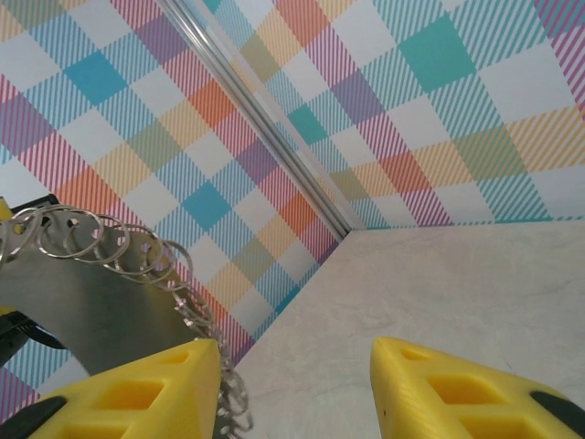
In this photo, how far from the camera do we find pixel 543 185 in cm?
53.4

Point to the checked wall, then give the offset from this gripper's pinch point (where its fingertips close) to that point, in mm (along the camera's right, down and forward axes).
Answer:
(412, 110), offset (208, -221, 510)

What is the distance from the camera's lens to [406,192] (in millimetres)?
749

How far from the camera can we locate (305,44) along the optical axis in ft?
2.161

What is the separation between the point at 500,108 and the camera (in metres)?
0.500

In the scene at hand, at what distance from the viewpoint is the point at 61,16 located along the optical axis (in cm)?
71.4

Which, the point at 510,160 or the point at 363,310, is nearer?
the point at 510,160

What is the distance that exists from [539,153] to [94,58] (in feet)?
2.727

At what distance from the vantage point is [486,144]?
0.552m

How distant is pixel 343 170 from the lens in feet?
2.770

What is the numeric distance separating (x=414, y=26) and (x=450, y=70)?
0.081 m

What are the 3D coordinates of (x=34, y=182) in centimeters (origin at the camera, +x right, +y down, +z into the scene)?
(-48.4, -7.3, 67.8)

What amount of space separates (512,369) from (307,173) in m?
0.645

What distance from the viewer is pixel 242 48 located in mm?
783

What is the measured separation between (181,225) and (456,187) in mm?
572

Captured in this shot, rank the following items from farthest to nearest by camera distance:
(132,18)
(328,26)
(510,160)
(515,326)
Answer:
(132,18) > (328,26) > (510,160) > (515,326)

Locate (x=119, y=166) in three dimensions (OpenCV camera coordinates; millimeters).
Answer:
(-355, -113, 751)

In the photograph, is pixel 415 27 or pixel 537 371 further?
pixel 415 27
